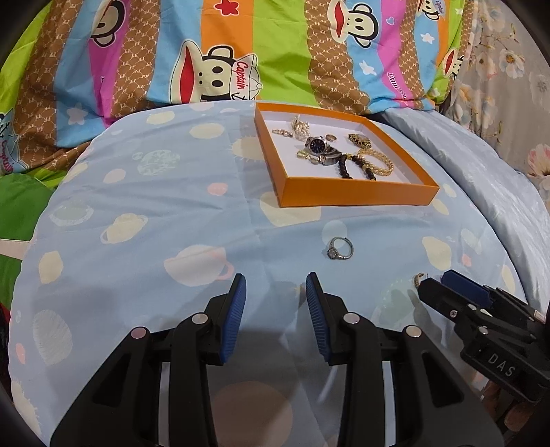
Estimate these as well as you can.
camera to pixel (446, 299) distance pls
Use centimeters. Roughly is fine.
That's 10 cm.
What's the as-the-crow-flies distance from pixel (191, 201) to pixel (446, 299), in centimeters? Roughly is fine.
Just about 21 cm.
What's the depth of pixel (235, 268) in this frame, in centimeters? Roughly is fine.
Approximately 14 cm.
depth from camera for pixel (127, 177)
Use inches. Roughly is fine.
The depth is 7 in.
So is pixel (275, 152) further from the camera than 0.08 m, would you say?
Yes
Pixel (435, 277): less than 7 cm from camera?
No
